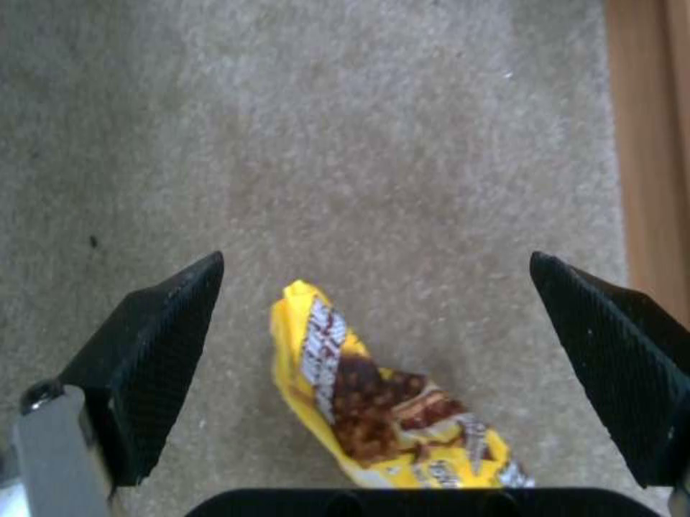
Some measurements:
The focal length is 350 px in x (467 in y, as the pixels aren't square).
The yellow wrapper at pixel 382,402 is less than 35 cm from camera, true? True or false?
true
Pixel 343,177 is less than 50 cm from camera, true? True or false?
true
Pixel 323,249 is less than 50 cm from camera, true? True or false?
true
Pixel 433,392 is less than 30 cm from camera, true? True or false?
true
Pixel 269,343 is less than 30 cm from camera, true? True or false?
true
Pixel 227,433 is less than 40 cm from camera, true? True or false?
true
